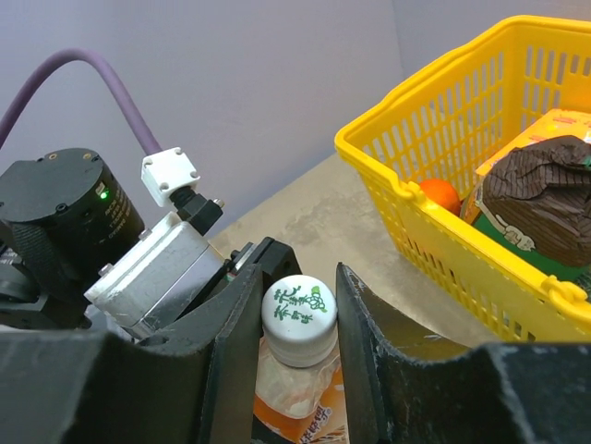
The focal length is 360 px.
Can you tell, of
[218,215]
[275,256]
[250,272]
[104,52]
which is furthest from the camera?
[104,52]

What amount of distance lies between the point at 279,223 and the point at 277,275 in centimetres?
54.6

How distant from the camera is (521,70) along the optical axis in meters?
0.50

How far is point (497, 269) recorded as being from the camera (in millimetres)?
290

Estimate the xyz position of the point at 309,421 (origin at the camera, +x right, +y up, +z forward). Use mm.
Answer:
(3, -88, 165)

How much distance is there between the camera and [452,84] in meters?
0.48

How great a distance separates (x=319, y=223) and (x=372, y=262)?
5.71 inches

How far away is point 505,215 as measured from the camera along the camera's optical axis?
12.35 inches

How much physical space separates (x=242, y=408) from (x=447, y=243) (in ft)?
1.05

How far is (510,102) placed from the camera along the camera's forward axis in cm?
54.0

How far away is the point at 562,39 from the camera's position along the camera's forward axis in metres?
0.44

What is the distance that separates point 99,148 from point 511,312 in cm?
65.3

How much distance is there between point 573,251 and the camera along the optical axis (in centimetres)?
28.6

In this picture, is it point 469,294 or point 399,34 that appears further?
point 399,34

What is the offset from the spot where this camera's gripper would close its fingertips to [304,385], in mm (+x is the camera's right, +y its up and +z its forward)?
(2, -50, 6)

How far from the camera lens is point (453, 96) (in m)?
0.49

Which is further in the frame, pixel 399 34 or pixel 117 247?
pixel 399 34

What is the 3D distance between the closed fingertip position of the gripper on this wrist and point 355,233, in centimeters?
51.3

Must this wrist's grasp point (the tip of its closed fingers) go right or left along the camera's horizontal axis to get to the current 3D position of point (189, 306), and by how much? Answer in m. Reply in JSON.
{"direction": "left", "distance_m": 0.042}

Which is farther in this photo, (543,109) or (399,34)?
(399,34)

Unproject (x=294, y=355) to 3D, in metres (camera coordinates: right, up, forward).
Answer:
(-0.003, -0.048, 0.135)

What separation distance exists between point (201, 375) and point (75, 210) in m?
0.15

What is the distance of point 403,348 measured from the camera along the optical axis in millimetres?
65

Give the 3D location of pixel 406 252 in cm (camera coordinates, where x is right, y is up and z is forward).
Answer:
(15.8, -3.8, 55.2)

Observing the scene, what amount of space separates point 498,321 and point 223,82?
0.58 meters

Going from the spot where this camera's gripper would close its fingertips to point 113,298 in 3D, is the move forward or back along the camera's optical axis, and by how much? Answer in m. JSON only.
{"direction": "back", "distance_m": 0.026}

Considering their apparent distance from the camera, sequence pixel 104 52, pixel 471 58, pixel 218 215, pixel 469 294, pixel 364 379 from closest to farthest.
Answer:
1. pixel 364 379
2. pixel 218 215
3. pixel 469 294
4. pixel 471 58
5. pixel 104 52
